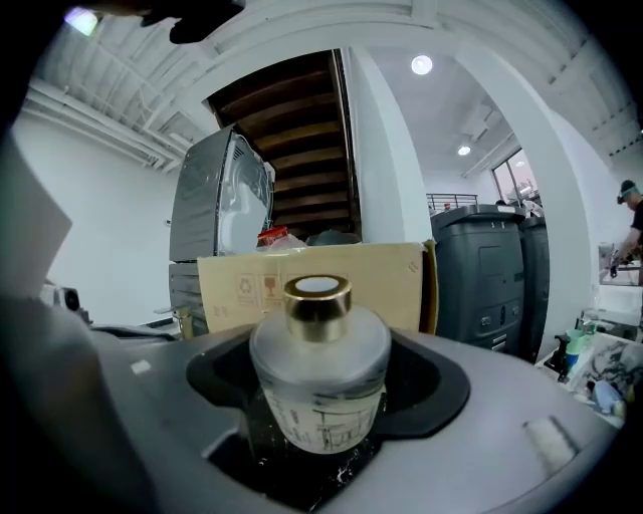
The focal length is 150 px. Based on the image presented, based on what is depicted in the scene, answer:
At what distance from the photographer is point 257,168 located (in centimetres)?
93.1

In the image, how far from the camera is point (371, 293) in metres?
0.250

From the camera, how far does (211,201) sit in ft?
2.112

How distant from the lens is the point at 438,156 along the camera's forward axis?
336.3 centimetres

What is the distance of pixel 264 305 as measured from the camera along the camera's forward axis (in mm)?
280

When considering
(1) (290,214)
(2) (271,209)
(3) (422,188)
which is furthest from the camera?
(1) (290,214)

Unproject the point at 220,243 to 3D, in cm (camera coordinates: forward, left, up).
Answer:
(64.9, 50.2, 4.9)

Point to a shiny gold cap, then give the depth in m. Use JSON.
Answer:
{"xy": [317, 302], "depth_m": 0.069}

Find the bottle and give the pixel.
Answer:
[319, 387]

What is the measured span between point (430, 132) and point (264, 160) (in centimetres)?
408.6

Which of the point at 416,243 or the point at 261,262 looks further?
the point at 261,262

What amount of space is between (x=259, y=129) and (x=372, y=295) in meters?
1.842

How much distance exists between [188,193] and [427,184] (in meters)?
6.454

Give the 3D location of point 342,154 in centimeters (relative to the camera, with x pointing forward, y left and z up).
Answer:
(141.2, -18.5, 104.2)

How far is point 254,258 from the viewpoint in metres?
0.278

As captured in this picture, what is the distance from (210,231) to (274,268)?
1.979ft

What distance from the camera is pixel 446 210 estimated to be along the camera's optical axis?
54.2cm

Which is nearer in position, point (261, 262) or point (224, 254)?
point (261, 262)

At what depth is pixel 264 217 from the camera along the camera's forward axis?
3.220 feet
